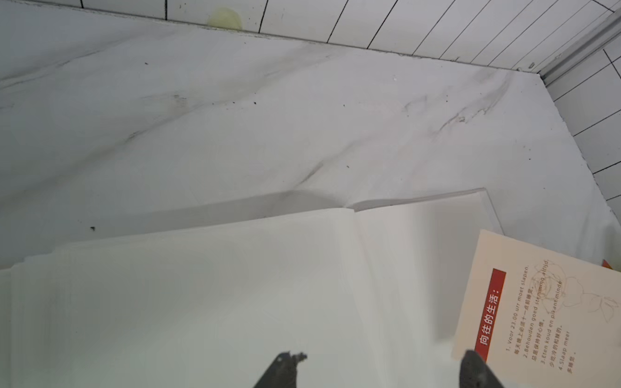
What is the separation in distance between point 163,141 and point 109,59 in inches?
2.51

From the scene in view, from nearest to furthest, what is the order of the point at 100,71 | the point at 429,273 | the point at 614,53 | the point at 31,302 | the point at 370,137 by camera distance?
the point at 31,302
the point at 100,71
the point at 429,273
the point at 370,137
the point at 614,53

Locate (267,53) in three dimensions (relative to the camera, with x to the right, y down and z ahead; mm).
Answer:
(-36, -118, 290)

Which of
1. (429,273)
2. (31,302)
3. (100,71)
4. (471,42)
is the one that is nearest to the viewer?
(31,302)

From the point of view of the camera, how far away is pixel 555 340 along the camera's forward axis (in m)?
0.197

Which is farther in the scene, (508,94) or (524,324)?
(508,94)

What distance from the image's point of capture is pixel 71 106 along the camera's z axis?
0.708 feet

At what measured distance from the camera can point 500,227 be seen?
0.324 m

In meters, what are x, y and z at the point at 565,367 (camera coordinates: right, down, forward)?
(0.179, 0.115, 0.194)

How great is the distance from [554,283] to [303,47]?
0.288 meters

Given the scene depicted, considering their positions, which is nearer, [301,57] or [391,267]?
[391,267]

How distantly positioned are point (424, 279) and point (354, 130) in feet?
0.462

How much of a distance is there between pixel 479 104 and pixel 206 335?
411 millimetres

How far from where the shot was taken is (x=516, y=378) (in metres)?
0.200

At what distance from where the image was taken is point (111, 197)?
0.667 ft

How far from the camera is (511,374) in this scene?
7.93 inches

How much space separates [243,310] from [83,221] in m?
0.097

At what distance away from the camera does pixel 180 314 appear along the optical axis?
0.175 metres

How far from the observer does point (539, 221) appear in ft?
1.173

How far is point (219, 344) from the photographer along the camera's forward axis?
0.175 metres

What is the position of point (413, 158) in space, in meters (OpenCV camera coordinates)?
(0.109, -0.035, 0.312)

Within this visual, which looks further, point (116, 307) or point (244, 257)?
point (244, 257)

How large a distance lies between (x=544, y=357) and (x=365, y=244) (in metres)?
0.147
